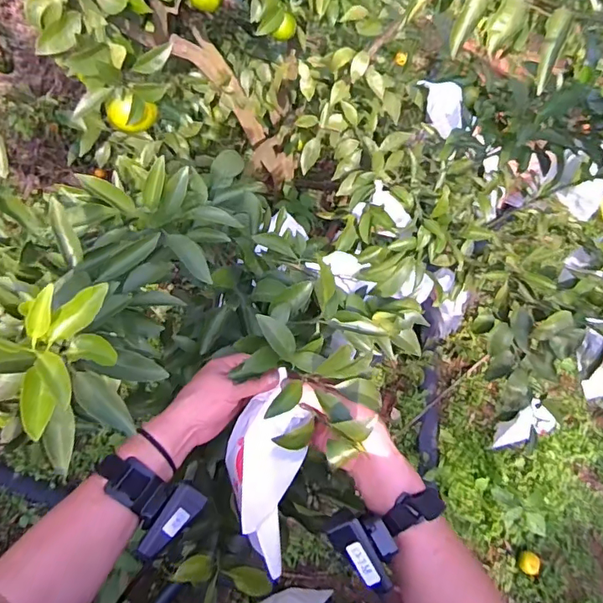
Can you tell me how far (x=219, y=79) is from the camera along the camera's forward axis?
1224 mm

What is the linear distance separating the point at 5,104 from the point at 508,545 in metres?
2.289

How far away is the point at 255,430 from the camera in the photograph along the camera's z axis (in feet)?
1.531

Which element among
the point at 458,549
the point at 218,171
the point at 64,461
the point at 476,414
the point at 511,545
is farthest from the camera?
the point at 476,414

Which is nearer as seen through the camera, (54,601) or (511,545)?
(54,601)

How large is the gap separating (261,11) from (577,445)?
1.354 m

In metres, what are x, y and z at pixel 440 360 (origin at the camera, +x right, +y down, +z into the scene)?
(0.411, 0.175, 1.464)

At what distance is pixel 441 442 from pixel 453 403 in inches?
4.90

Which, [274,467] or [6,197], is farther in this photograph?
[6,197]

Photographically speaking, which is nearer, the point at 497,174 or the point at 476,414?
the point at 497,174

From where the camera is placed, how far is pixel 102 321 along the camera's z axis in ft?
1.362

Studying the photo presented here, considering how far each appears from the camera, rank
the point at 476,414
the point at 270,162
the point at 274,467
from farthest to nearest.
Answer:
the point at 270,162 > the point at 476,414 > the point at 274,467

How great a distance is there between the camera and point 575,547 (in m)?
1.272

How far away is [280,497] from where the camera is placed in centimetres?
46.9

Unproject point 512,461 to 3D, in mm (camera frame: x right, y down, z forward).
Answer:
(578, 439, 1350)

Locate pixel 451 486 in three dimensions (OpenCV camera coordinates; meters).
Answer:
(0.401, 0.493, 1.318)

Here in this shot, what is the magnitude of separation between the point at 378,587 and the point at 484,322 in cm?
61.3

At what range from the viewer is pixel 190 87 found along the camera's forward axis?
4.121 ft

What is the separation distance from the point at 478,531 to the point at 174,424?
1.097 meters

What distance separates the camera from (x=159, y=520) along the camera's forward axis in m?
0.436

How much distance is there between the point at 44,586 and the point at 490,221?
2.980 feet

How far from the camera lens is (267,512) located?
46.7cm

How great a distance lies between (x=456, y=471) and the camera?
4.373 feet
